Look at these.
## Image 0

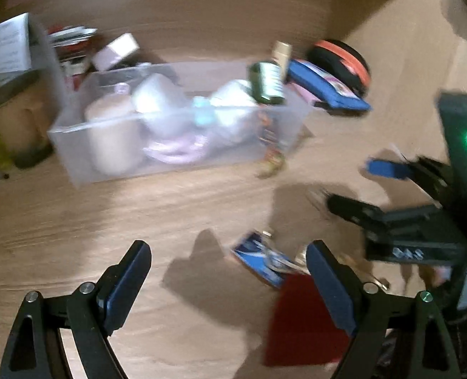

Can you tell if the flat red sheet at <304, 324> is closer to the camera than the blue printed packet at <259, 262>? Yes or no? Yes.
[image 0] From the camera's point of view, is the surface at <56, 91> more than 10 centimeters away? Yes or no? Yes.
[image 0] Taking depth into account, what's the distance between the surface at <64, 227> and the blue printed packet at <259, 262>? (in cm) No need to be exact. Approx. 18 centimeters.
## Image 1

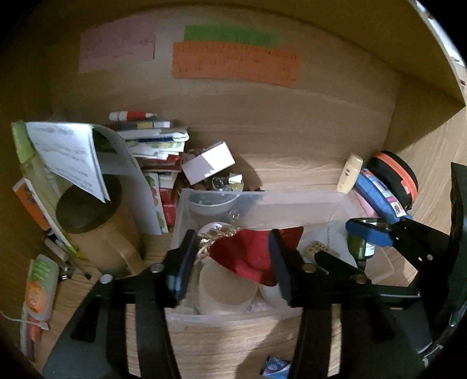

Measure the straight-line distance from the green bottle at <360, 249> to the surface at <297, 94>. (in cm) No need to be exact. Approx. 25 centimeters.
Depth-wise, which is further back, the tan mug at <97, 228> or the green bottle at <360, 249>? The green bottle.
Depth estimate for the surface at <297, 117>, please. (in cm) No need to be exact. Approx. 29 centimeters.
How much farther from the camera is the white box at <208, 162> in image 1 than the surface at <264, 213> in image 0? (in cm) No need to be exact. 4 centimeters.
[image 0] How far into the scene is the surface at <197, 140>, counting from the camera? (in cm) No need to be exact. Approx. 20 centimeters.
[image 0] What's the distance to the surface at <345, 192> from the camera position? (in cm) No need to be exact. Approx. 23 centimeters.
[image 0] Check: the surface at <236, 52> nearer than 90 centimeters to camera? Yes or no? Yes.
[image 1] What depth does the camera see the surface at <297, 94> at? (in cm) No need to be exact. Approx. 26 centimeters.
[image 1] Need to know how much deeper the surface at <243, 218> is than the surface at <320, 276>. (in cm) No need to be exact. Approx. 20 centimeters.
